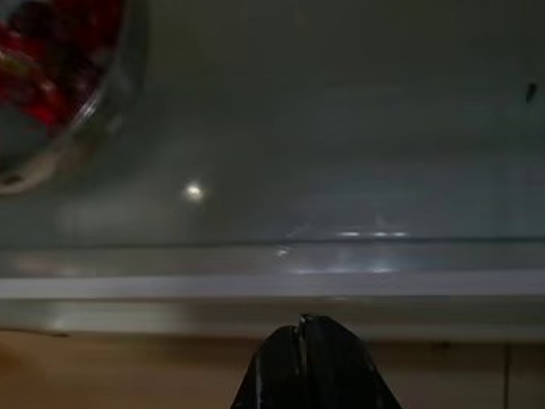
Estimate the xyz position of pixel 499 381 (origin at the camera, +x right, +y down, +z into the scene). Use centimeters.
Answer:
(21.3, 16.6, 60.3)

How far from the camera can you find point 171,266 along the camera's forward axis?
362 millimetres

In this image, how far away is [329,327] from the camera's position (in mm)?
96

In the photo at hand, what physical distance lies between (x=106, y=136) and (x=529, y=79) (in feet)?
0.761

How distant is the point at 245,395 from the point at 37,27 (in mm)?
320

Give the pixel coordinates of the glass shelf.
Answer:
(408, 98)

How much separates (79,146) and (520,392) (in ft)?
1.561

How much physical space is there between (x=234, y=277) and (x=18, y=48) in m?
0.173

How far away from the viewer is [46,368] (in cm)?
73.7

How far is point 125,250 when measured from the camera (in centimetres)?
37.1

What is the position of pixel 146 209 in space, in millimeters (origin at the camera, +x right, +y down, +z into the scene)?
(-75, 3, 380)

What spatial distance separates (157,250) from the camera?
368 millimetres

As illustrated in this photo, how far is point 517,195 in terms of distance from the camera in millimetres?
339

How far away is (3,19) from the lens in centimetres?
35.9

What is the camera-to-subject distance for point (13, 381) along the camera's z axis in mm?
741
